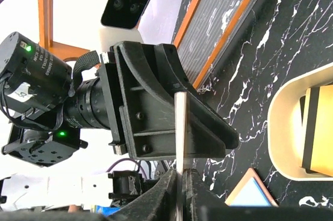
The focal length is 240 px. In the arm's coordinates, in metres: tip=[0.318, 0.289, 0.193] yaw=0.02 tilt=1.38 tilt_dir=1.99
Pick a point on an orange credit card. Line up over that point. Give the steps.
Orange credit card: pixel (180, 128)
Going straight down, the gripper lands at: (313, 180)
Offset right in the image ≈ 0.021 m (measured in the arm's xy plane; from this camera angle, the point appears left of the landing spot)
Offset up in the image ≈ 0.022 m
Image right, in the arm's axes = (cos(yaw), sin(yaw)) = (cos(0.02), sin(0.02)) = (1.000, 0.020)
Image up, in the arm's axes = (-sin(yaw), cos(yaw)) = (-0.020, 1.000)
Move = offset right × image right + offset up × image up = 0.021 × (1.000, 0.020) + 0.022 × (-0.020, 1.000) = (0.021, 0.022) m
Goal = tip + move = (0.318, 0.289) + (0.021, 0.022) = (0.339, 0.311) m
Distance to move = √(0.021² + 0.022²) = 0.030 m
Lined up before the move (within 0.02 m)? 0.030 ≥ 0.02, so no
